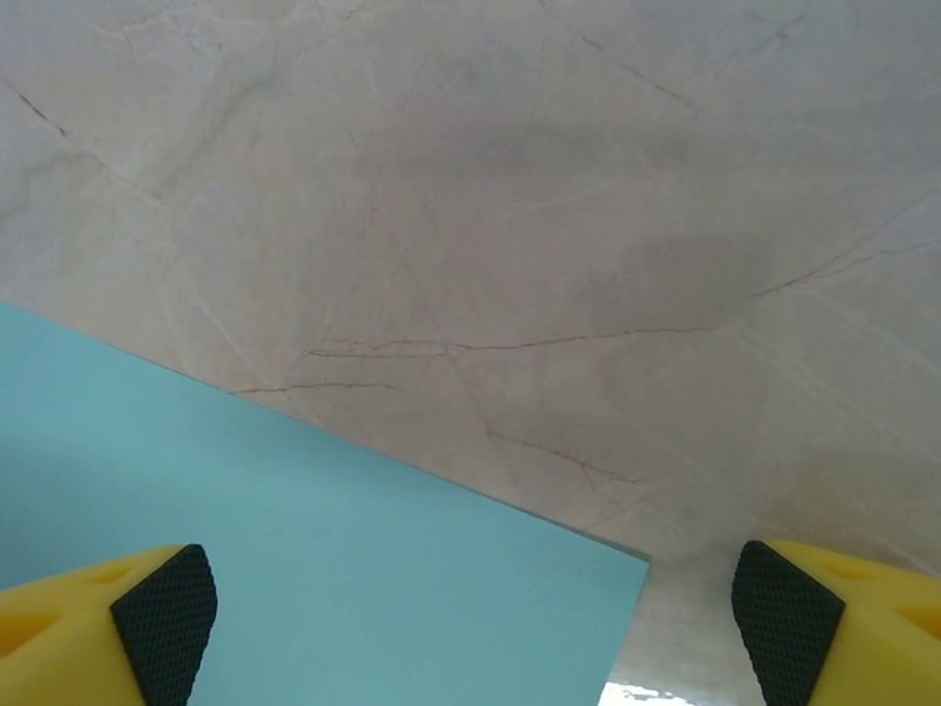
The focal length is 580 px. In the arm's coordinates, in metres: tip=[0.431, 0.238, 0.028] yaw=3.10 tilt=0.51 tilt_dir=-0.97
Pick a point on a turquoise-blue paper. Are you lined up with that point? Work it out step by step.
Turquoise-blue paper: pixel (377, 584)
Going straight down, the gripper lands at: (497, 540)
Offset right in the picture ≈ -0.026 m
Offset up in the picture ≈ -0.012 m
Picture right, in the arm's axes = (cos(yaw), sin(yaw)) = (cos(3.10), sin(3.10)) = (-0.999, 0.042)
Picture up, in the arm's axes = (-sin(yaw), cos(yaw)) = (-0.042, -0.999)
Move = offset right × picture right + offset up × picture up = -0.026 × (-0.999, 0.042) + (-0.012) × (-0.042, -0.999) = (0.026, 0.011) m
Goal = tip + move = (0.431, 0.238) + (0.026, 0.011) = (0.457, 0.249) m
Distance to move = √(0.026² + 0.011²) = 0.028 m
Lined up (within 0.02 m)? 0.028 ≥ 0.02, so no
